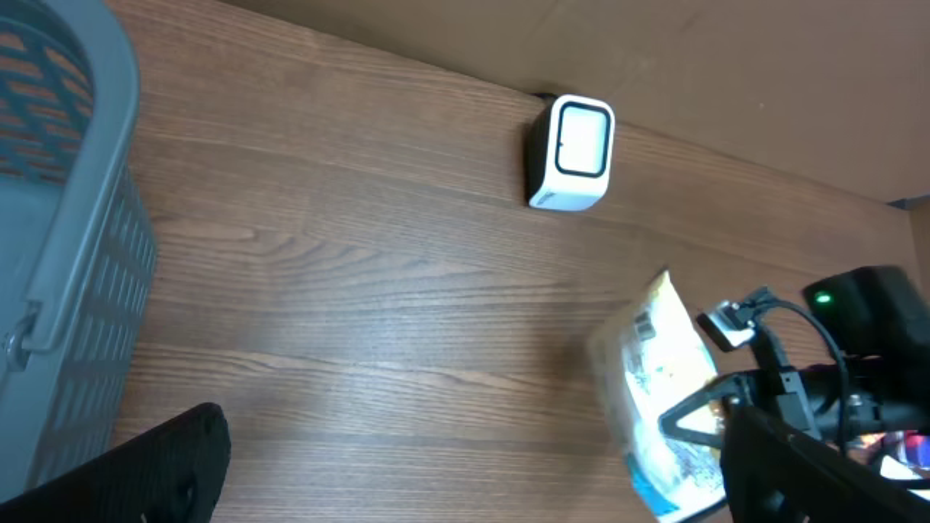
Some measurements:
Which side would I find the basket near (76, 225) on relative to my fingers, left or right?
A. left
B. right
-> A
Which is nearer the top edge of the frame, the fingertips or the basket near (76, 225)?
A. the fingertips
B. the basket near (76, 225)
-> B
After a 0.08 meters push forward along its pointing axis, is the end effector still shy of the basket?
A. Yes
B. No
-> A
